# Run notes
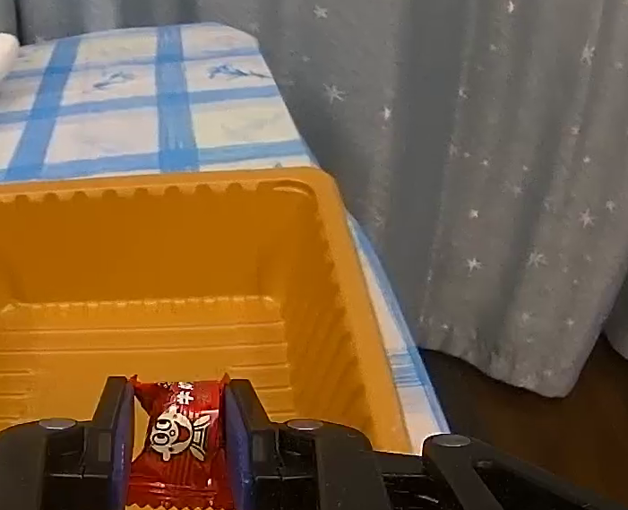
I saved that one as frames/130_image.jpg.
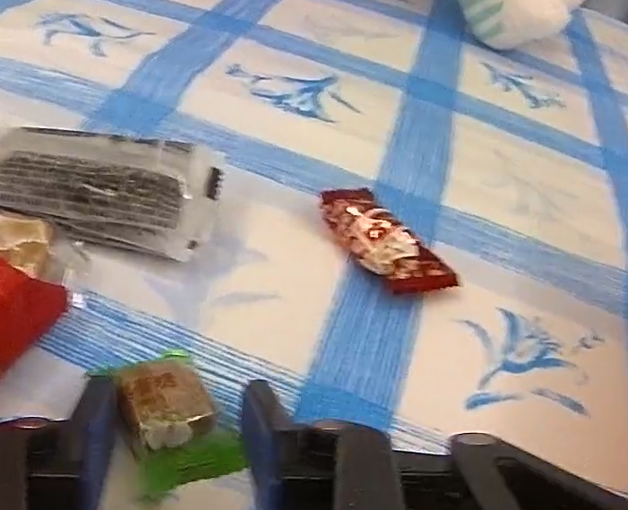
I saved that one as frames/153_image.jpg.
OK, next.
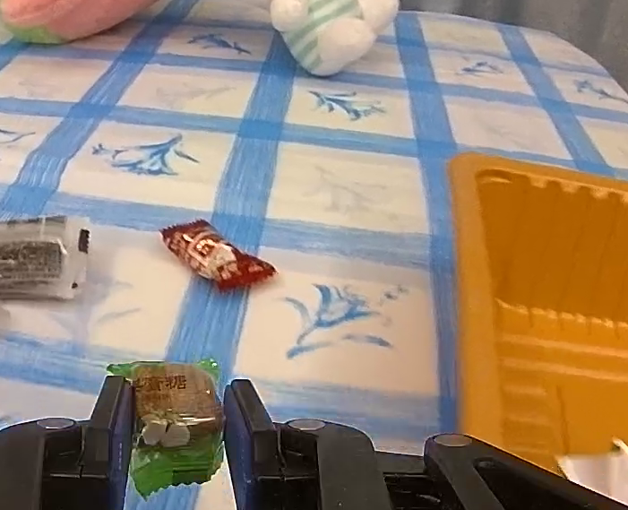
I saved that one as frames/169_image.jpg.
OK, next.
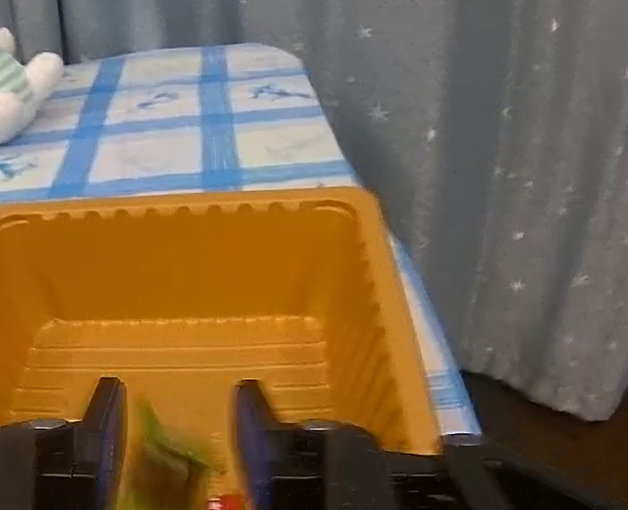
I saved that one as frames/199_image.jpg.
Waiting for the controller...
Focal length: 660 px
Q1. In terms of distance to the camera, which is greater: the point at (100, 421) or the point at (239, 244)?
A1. The point at (239, 244)

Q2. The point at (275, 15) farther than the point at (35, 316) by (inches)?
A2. 17.9 inches

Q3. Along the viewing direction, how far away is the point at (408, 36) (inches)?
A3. 31.8 inches

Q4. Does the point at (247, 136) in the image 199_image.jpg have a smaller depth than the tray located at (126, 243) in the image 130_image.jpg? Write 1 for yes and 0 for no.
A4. 0

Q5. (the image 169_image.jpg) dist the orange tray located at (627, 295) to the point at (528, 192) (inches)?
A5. 3.0 inches

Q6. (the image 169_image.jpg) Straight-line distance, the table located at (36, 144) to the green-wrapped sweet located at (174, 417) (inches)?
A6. 12.1 inches

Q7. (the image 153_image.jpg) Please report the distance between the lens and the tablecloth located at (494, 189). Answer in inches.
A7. 11.1 inches

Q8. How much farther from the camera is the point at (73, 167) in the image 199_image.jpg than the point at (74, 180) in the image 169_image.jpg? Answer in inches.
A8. 5.7 inches

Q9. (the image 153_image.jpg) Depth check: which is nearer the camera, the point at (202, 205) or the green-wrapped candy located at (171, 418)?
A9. The green-wrapped candy located at (171, 418)

